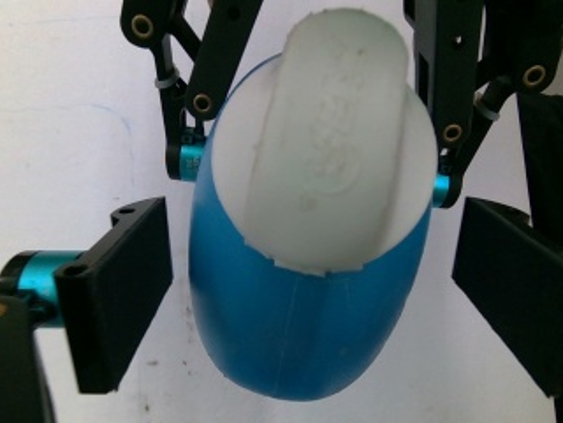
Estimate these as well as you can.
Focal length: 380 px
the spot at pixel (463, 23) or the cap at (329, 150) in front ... the cap at (329, 150)
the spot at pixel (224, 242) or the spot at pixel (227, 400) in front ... the spot at pixel (224, 242)
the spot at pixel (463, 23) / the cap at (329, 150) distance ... 7 centimetres
